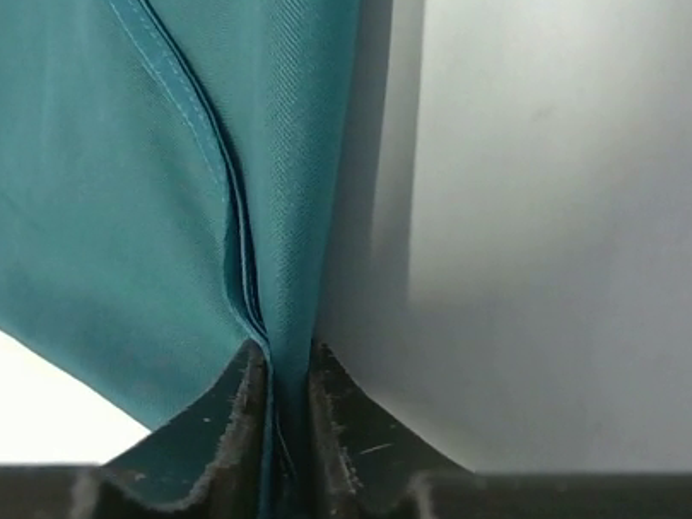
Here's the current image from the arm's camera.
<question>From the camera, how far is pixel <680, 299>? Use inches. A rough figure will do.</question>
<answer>about 4in</answer>
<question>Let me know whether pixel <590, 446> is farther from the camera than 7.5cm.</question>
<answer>yes</answer>
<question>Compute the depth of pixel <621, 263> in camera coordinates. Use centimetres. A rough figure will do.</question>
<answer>about 10cm</answer>
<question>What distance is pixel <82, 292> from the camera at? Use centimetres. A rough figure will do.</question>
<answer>about 21cm</answer>
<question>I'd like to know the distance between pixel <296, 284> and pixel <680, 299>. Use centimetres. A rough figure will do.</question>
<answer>about 7cm</answer>
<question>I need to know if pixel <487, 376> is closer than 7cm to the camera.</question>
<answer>no</answer>
